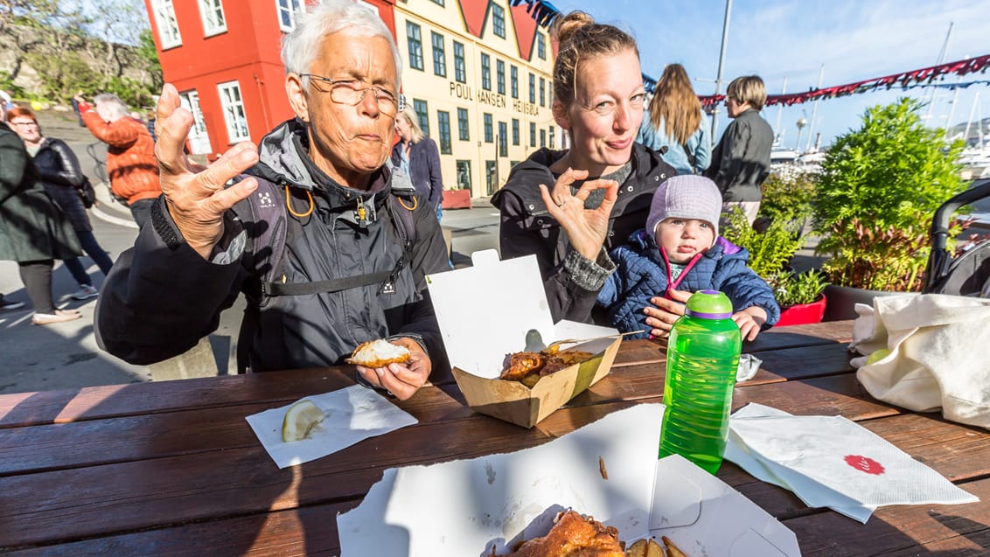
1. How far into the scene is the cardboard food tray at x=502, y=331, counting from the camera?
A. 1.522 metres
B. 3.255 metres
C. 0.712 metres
C.
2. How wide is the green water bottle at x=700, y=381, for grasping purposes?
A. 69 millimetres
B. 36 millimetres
A.
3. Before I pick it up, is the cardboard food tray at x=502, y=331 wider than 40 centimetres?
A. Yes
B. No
B.
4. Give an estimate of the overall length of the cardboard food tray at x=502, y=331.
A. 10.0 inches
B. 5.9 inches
A.
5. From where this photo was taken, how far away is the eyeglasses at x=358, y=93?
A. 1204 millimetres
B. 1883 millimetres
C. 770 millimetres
C.
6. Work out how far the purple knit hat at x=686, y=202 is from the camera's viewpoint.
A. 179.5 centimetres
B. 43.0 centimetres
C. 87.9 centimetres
C.
